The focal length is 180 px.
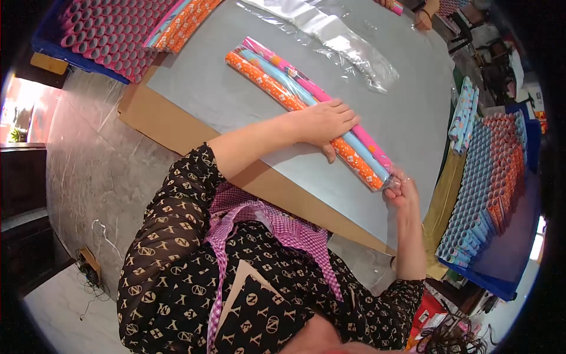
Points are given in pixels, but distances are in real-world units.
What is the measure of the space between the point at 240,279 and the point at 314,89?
37.1 cm

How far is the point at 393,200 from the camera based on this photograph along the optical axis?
359 millimetres

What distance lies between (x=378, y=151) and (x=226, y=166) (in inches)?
12.88

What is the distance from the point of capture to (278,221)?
30.2 centimetres

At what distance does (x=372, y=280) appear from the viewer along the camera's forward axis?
1.020 m

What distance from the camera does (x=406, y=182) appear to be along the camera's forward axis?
1.073 ft

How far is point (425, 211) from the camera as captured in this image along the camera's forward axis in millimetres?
398

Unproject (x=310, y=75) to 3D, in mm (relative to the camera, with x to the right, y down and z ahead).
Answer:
(88, -245, 391)

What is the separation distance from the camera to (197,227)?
0.675 feet

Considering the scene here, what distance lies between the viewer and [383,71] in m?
0.358

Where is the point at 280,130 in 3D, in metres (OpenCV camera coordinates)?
(0.010, -0.076, 0.301)

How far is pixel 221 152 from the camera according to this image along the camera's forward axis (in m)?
0.287

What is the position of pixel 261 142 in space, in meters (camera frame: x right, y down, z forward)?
(-0.022, -0.054, 0.295)

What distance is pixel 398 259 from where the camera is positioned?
0.321 metres
